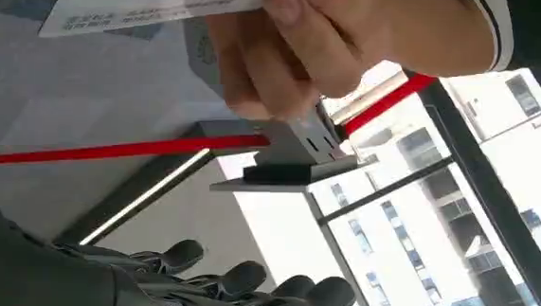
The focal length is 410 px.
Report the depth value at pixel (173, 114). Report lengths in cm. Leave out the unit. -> 309.7
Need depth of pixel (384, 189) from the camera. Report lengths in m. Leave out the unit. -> 3.486
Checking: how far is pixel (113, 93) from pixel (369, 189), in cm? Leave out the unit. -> 223.1
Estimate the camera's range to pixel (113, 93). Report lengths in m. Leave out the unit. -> 2.441
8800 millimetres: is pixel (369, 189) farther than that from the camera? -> no
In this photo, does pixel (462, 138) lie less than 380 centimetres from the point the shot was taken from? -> yes
